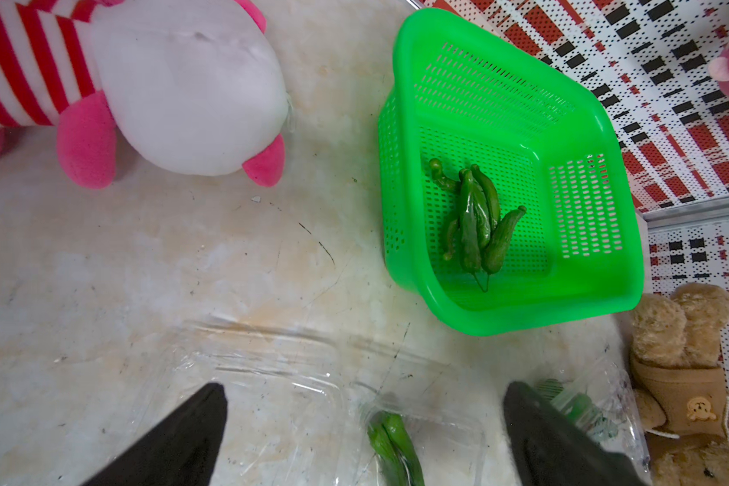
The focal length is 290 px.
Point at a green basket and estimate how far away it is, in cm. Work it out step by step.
Position in the image: (527, 322)
Opposite edges: (470, 23), (527, 329)
Size in the image = sqrt((527 - 470)^2 + (329 - 23)^2) = 311 px
Actual size ≈ 26.9 cm
Depth = focal length * actual size / size in the image = 290 * 26.9 / 311 = 25.1 cm
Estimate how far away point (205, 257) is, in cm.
22.4
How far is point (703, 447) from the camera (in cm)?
42.2
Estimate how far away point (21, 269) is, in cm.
17.5
